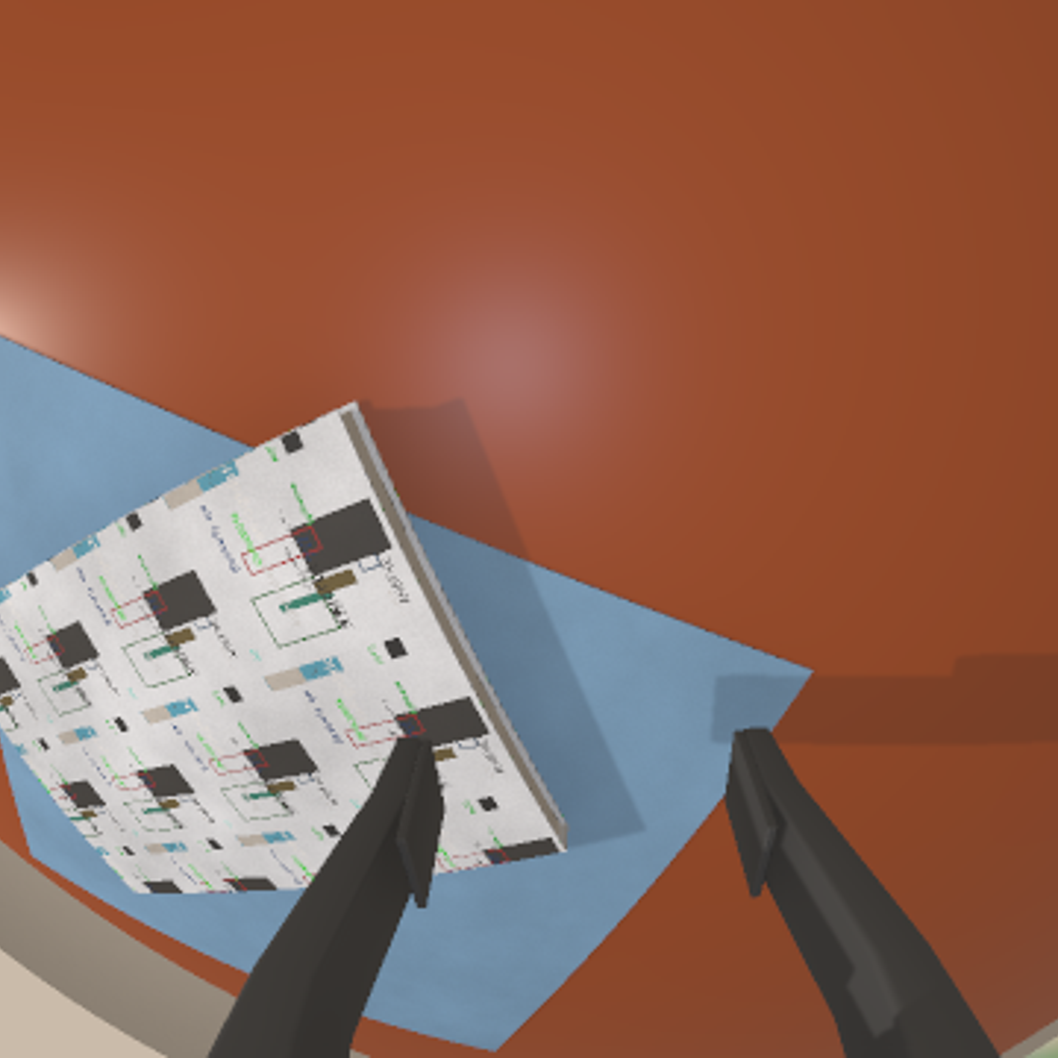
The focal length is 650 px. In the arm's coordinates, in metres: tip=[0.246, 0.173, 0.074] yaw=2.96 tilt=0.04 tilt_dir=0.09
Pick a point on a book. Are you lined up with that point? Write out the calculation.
Book: pixel (251, 677)
Going straight down, the gripper lands at: (585, 688)
Error right in the picture ≈ -0.095 m
Error up in the picture ≈ 0.009 m
Picture right, in the arm's axes = (cos(yaw), sin(yaw)) = (cos(2.96), sin(2.96)) = (-0.984, 0.181)
Picture up, in the arm's axes = (-sin(yaw), cos(yaw)) = (-0.181, -0.984)
Move = error right × picture right + error up × picture up = -0.095 × (-0.984, 0.181) + 0.009 × (-0.181, -0.984) = (0.092, -0.026) m
New position = tip + move = (0.246, 0.173) + (0.092, -0.026) = (0.338, 0.147) m
Length of the move = √(0.092² + (-0.026)²) = 0.096 m
Lined up (within 0.02 m)? 0.096 ≥ 0.02, so no
